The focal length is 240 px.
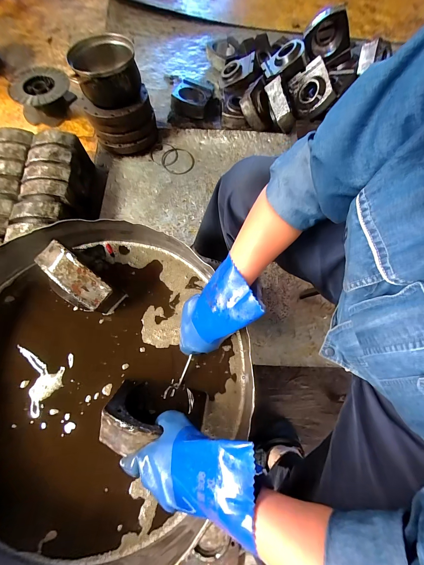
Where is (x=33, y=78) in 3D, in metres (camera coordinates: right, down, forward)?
(-0.798, -0.913, 1.070)

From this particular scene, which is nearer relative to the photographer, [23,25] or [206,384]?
[206,384]

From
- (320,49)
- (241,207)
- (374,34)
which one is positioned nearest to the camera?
(241,207)

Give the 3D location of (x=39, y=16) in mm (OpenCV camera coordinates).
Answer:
(-1071, -1650, 1487)

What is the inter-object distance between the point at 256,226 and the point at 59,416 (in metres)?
0.492

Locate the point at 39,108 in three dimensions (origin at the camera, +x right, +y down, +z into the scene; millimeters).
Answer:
(-792, -799, 1099)

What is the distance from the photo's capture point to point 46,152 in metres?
0.845

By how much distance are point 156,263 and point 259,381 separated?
48.6 cm

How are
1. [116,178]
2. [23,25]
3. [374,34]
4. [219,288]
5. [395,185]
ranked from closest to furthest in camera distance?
[395,185]
[219,288]
[116,178]
[374,34]
[23,25]

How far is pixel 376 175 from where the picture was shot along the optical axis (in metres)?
0.221

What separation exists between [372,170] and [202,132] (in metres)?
0.985

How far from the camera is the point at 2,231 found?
2.527ft

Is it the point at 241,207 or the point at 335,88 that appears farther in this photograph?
the point at 335,88

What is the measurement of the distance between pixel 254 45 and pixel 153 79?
1.652ft

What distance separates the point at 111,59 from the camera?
92.2cm

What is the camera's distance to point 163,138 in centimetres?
103.1

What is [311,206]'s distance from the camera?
12.21 inches

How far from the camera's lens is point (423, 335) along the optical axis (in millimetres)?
212

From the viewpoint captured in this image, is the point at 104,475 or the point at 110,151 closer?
the point at 104,475

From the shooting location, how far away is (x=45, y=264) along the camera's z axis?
0.461 meters

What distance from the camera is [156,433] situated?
36.4 cm

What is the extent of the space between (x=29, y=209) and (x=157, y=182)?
45.6 cm

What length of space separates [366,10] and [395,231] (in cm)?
164.9
